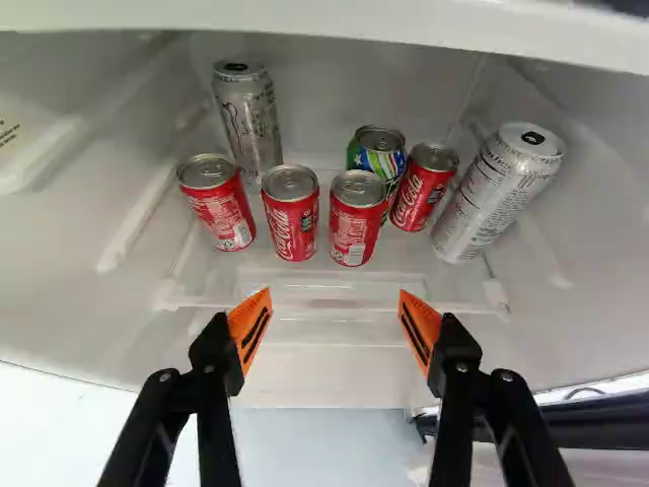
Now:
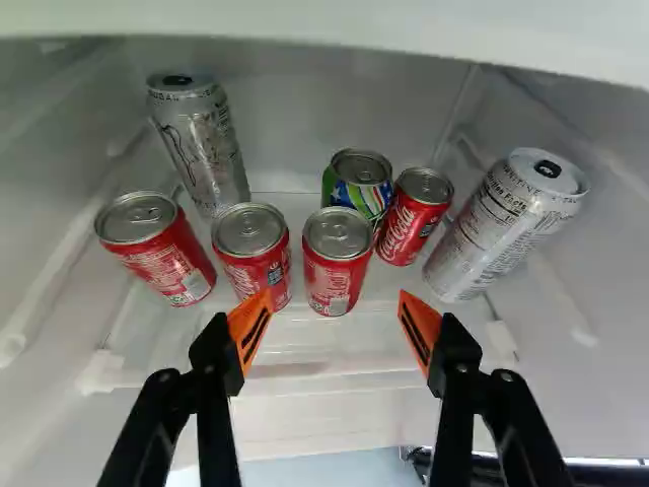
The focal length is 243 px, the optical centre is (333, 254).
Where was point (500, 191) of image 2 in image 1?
[491, 155]
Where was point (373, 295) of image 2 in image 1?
[385, 253]
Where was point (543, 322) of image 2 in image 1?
[529, 274]
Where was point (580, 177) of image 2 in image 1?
[559, 144]
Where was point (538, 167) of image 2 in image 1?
[525, 137]
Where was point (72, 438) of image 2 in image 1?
[145, 341]
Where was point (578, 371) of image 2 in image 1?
[555, 311]
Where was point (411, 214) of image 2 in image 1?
[420, 181]
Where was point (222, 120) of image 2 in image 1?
[269, 99]
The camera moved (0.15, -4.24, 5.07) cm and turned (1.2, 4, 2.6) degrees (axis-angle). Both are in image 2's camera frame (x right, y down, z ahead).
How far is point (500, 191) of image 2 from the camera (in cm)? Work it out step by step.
Match in image 1: (491, 155)
Lens distortion: small
With the camera's turn undone = (491, 155) rotated by (-1.2, -4, -2.6) degrees = (462, 158)
Parallax in x = 462 - 500 = -38 px
Pixels from centre = 462 - 333 = 129 px
Depth = (focal length * move right - pixels from centre * move ahead) / parallax = (243 * 0.15 - 129 * 5.07) / (-38) = (36.45 - 654.03) / (-38) = -617.58 / (-38) = 16.3 cm
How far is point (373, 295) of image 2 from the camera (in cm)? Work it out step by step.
Match in image 1: (385, 253)
Lens distortion: small
With the camera's turn undone = (385, 253) rotated by (-1.2, -4, -2.6) degrees = (368, 256)
Parallax in y = 256 - 295 = -39 px
Pixels from centre = 256 - 254 = 2 px
Depth = (focal length * move down - pixels from centre * move ahead) / parallax = (243 * (-4.24) - 2 * 5.07) / (-39) = (-1030.32 - 10.14) / (-39) = -1040.46 / (-39) = 26.7 cm
